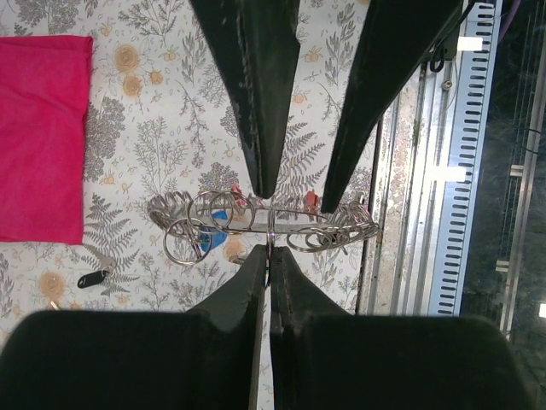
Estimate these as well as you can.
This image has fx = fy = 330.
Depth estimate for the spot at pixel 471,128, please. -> ~42.4 centimetres
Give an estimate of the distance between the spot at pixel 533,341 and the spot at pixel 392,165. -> ~29.3 centimetres
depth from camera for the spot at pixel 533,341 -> ~42.8 centimetres
